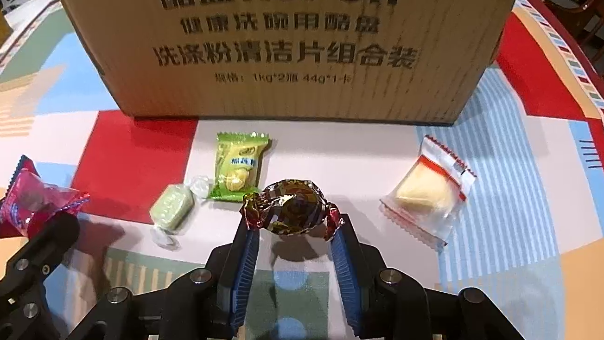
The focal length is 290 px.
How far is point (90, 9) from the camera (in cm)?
10.5
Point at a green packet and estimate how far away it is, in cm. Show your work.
Position in the image: (239, 166)
Endpoints: (215, 163), (259, 168)
Size in the image = sqrt((259 - 215)^2 + (168 - 163)^2) = 44 px
Physical size ≈ 2.5 cm
Distance = focal length * physical size / size in the image = 290 * 2.5 / 44 = 16.5 cm
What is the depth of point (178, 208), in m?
0.143
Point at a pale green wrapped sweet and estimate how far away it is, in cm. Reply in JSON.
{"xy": [171, 208], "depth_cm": 14.3}
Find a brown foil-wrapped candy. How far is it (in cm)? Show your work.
Position in the image: (293, 208)
Endpoints: (244, 203), (338, 211)
Size in the image = sqrt((338 - 244)^2 + (211 - 203)^2) = 94 px
Physical size ≈ 3.8 cm
Distance = focal length * physical size / size in the image = 290 * 3.8 / 94 = 11.7 cm
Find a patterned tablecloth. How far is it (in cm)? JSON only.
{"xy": [522, 220], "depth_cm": 13.4}
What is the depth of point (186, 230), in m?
0.145
